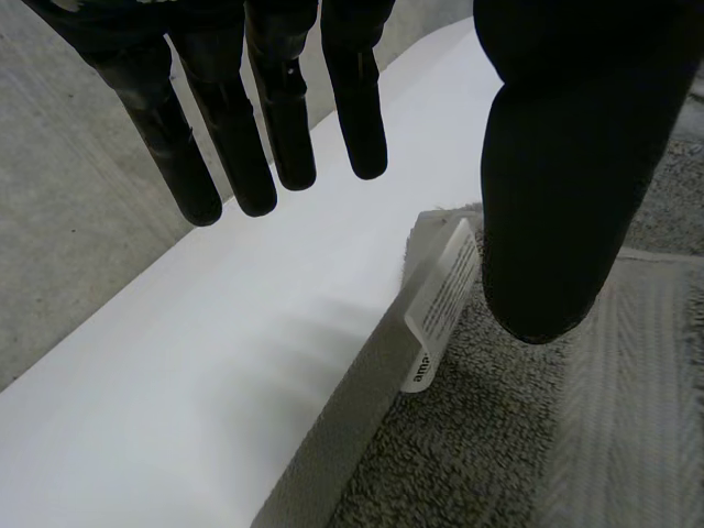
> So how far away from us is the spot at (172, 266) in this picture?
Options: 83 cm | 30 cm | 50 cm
50 cm
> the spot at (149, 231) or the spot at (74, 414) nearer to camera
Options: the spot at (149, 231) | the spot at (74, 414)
the spot at (74, 414)
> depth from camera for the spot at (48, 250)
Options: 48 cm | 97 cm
48 cm
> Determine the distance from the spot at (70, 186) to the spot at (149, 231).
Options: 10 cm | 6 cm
10 cm
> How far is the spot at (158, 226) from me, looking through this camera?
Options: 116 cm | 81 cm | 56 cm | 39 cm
56 cm
